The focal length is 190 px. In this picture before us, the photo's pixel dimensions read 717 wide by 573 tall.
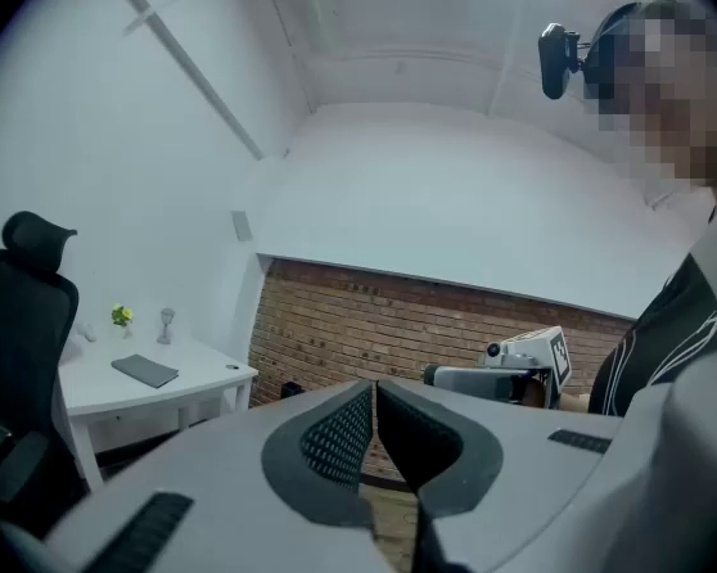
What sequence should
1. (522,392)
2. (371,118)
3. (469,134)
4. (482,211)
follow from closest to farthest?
(522,392)
(482,211)
(469,134)
(371,118)

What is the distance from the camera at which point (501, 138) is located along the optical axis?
1115 mm

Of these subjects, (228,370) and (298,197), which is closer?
(228,370)

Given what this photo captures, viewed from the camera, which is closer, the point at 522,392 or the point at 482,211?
the point at 522,392

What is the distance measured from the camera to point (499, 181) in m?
1.055

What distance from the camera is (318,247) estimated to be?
1205 mm

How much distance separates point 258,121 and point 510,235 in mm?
1876

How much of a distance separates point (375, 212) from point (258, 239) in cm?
84.4

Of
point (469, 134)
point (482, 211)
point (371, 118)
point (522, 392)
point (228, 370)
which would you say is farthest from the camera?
point (371, 118)

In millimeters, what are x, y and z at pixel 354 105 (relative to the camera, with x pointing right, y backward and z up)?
(-67, -1456, 1728)

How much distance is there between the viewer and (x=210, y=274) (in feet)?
3.603

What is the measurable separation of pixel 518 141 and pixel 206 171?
7.526ft

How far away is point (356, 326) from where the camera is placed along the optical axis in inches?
47.38

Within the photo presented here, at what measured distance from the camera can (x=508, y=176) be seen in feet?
3.444

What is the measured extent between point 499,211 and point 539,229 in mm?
307

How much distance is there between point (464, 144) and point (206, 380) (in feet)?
6.818

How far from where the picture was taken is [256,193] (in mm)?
1195

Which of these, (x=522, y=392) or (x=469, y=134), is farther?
(x=469, y=134)

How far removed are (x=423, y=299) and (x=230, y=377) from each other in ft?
3.577

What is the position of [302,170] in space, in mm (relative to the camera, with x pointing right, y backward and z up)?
(-447, -1367, 911)

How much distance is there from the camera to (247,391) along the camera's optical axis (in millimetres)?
825

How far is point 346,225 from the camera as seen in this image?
3.917 feet

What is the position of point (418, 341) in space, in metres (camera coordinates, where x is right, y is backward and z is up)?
(0.358, -1.112, -0.332)
